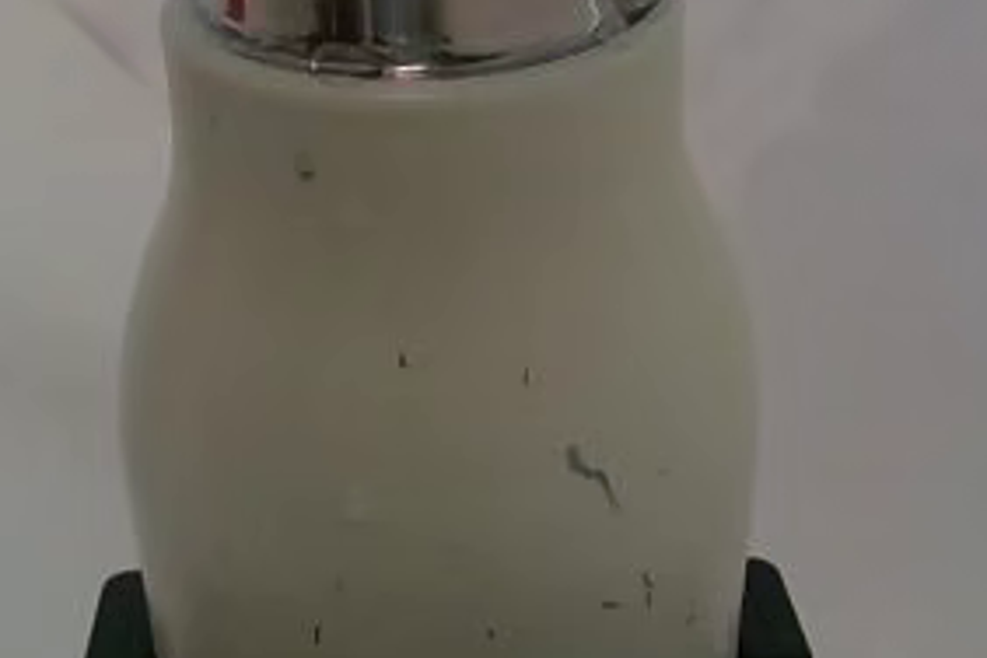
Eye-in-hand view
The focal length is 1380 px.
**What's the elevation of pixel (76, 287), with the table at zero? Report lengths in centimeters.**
0.0

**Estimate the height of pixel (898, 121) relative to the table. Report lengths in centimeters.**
18.8

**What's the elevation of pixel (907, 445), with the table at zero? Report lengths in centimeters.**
10.4

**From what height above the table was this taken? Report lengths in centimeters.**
27.7

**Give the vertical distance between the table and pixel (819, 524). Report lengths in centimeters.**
5.9

